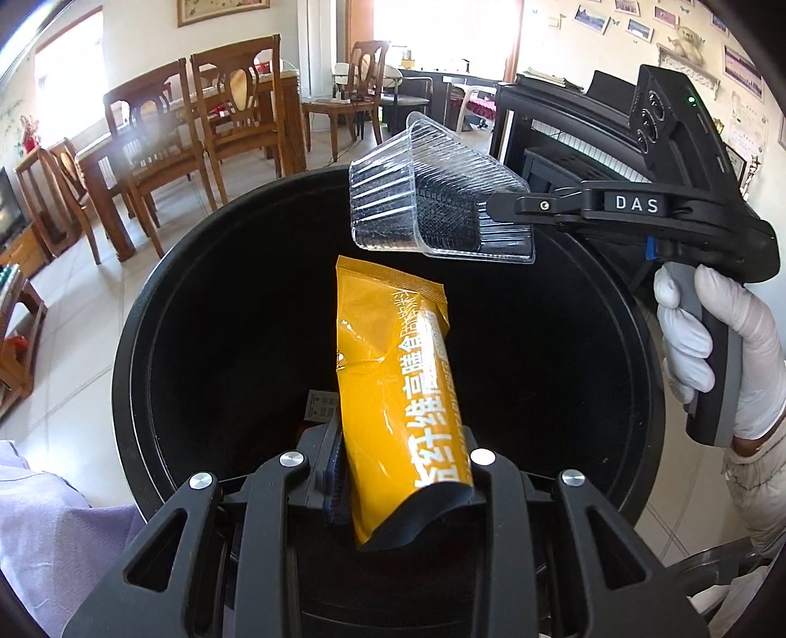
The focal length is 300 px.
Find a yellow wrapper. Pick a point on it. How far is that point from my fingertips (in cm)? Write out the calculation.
Where the fingertips would meet: pixel (386, 408), depth ≈ 13.1 cm
Yellow wrapper: pixel (399, 499), depth ≈ 6.9 cm
Ahead = object depth − fingertip depth = 6.9 − 13.1 = -6.2 cm
Right of the fingertips ≈ 0.4 cm
Down from the fingertips ≈ 0.9 cm
Straight-line distance = √(ahead² + right² + down²) = √((-6.2)² + 0.4² + 0.9²) = 6.3 cm
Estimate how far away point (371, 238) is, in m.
0.15
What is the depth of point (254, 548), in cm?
4.5
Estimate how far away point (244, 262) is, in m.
0.19
